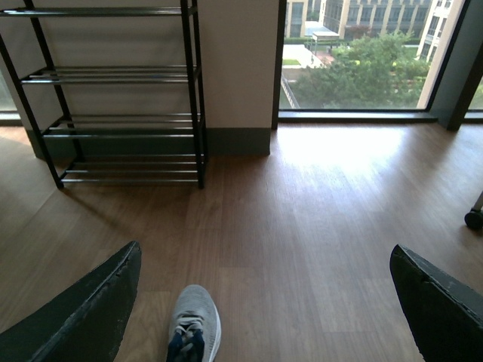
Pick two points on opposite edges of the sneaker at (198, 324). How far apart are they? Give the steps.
Real span ≈ 9.9 cm
Opposite edges: (171, 322), (221, 326)
Apparent span = √((221 − 171)² + (326 − 322)²) = 50 px
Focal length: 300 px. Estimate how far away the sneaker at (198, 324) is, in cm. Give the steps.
Distance from the camera = focal length × real span ÷ apparent span = 300 × 9.9 ÷ 50 = 59.4 cm
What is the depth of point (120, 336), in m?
0.085
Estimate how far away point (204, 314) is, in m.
0.590
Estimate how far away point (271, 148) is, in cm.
130.3
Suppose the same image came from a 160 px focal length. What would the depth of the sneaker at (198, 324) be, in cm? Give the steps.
Distance from the camera = focal length × real span ÷ apparent span = 160 × 9.9 ÷ 50 = 31.7 cm
